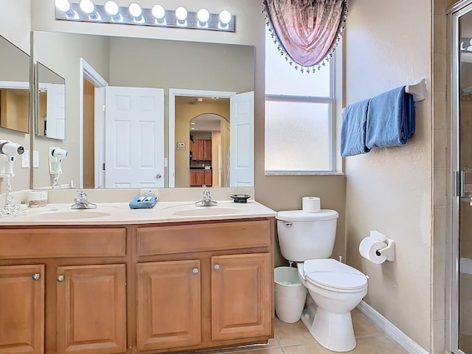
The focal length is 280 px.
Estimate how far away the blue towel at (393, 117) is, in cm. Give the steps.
Edges: (392, 89), (392, 147)
Physical size ≈ 33.7 cm
Size in the image = 147 − 89 = 58 px
Distance from the camera = focal length × physical size / size in the image = 280 × 33.7 / 58 = 162.7 cm
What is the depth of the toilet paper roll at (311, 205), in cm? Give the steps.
Edges: (302, 205), (320, 205)
Physical size ≈ 14.0 cm
Size in the image = 320 − 302 = 18 px
Distance from the camera = focal length × physical size / size in the image = 280 × 14.0 / 18 = 217.8 cm
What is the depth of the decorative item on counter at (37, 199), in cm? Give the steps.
Edges: (27, 198), (47, 198)
Physical size ≈ 13.5 cm
Size in the image = 47 − 27 = 20 px
Distance from the camera = focal length × physical size / size in the image = 280 × 13.5 / 20 = 189.0 cm
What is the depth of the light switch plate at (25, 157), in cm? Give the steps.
Edges: (25, 150), (25, 168)
Physical size ≈ 12.1 cm
Size in the image = 168 − 150 = 18 px
Distance from the camera = focal length × physical size / size in the image = 280 × 12.1 / 18 = 188.2 cm
